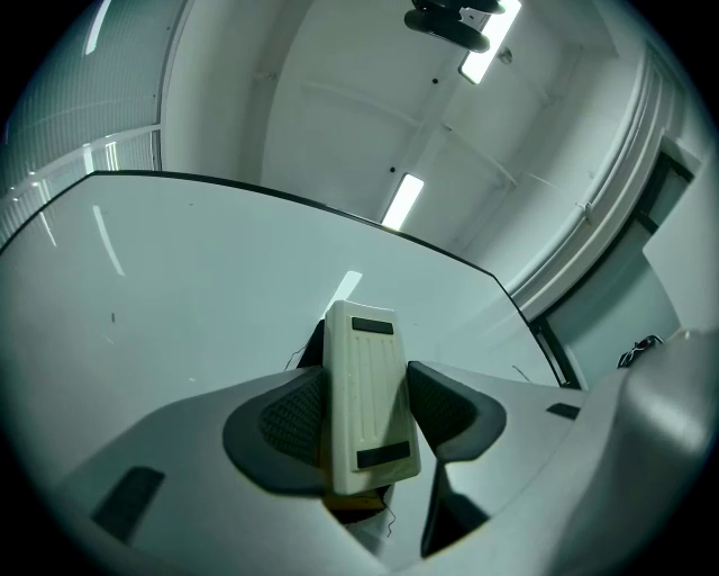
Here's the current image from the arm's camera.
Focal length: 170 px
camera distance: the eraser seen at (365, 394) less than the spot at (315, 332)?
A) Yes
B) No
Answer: A
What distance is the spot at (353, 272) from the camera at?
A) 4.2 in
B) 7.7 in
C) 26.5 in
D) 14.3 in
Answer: B
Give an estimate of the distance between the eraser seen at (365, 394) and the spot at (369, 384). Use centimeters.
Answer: 0.6 cm
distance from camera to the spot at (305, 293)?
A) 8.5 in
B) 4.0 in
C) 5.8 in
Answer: C
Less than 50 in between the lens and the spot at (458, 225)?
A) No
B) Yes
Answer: A
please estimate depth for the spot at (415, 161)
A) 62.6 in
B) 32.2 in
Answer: A
